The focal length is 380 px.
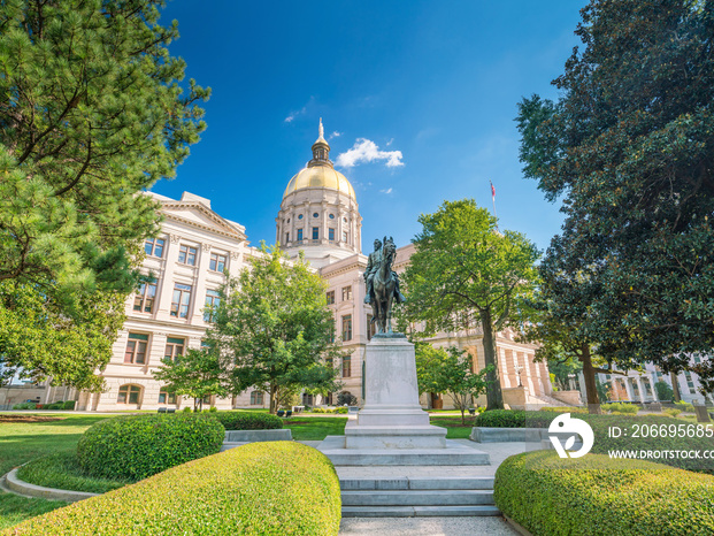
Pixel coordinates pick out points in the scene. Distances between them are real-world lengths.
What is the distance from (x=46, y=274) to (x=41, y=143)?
319cm

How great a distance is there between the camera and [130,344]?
32618 mm

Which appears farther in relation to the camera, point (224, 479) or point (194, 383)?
point (194, 383)

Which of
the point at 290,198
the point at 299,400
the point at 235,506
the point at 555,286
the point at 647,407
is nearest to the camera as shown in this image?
the point at 235,506

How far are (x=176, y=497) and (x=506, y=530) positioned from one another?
420 cm

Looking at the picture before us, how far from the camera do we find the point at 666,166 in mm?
9502

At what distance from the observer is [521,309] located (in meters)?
21.0

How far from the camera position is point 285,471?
4.39 meters

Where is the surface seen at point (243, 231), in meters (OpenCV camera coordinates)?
(-12.72, -4.01, 42.16)

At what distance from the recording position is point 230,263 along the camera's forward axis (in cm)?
4013

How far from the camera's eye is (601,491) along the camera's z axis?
149 inches

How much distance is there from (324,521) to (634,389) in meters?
87.3

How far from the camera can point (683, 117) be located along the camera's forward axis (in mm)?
8913

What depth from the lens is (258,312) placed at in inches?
843

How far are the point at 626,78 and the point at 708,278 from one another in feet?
19.1

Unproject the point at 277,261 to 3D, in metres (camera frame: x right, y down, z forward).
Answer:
(-5.08, -0.40, 24.18)

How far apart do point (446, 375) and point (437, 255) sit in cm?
673

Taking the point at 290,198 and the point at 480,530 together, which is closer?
the point at 480,530

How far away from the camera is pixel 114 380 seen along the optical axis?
1211 inches

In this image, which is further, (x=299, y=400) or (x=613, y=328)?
(x=299, y=400)

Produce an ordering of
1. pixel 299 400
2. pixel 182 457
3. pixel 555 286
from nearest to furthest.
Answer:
1. pixel 182 457
2. pixel 555 286
3. pixel 299 400

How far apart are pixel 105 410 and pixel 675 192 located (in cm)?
3613

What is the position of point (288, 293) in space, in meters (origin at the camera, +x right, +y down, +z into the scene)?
(-4.27, 1.60, 23.39)
